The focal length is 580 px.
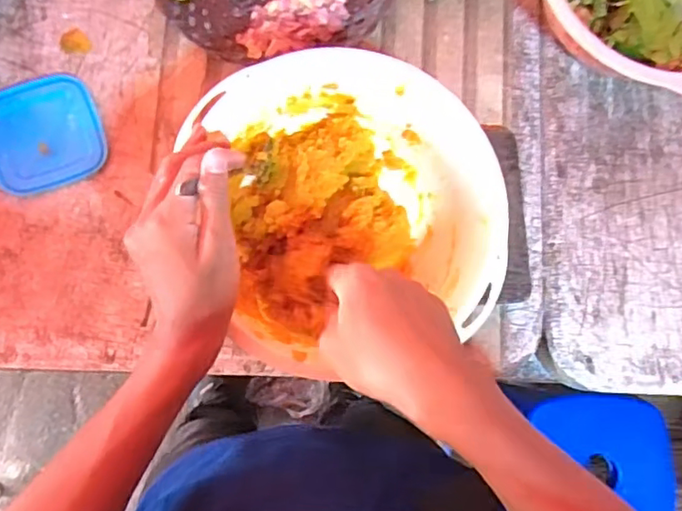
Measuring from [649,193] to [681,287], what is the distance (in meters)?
0.10

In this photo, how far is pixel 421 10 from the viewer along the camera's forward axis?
0.58 meters

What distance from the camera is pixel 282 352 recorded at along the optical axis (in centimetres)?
41.8

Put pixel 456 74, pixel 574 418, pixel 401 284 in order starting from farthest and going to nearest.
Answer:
pixel 574 418 > pixel 456 74 > pixel 401 284

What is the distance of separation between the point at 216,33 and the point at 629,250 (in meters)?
0.45

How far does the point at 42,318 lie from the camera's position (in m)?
0.51

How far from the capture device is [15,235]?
51.2 cm

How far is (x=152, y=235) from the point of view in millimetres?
371

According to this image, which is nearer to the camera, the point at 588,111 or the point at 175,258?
the point at 175,258

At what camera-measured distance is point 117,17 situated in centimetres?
55.4

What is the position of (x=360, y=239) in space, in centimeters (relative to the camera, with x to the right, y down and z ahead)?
(1.6, -1.3, 47.3)

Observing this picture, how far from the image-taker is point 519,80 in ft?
1.91

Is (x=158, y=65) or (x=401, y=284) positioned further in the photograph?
(x=158, y=65)

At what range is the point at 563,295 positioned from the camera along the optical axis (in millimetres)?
562

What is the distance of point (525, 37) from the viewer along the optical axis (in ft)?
1.95

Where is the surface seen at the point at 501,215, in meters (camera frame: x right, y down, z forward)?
(0.124, -0.031, 0.447)

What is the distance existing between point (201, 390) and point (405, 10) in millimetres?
917

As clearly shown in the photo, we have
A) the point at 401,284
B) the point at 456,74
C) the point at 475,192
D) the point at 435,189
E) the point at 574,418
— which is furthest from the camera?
the point at 574,418

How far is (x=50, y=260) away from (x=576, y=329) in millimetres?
491

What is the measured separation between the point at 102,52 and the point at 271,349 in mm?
340

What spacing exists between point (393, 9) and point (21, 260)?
16.60 inches

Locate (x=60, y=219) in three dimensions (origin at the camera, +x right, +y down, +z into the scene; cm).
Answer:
(-25.3, -3.3, 52.2)

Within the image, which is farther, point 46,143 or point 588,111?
point 588,111
